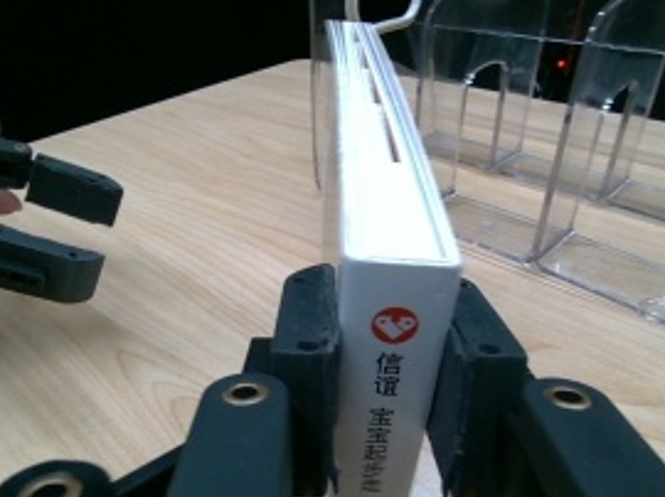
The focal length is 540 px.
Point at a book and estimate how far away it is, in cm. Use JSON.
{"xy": [390, 284], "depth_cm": 7.4}
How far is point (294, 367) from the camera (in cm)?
7.4
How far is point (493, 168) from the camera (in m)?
0.391
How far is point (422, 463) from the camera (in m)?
0.194
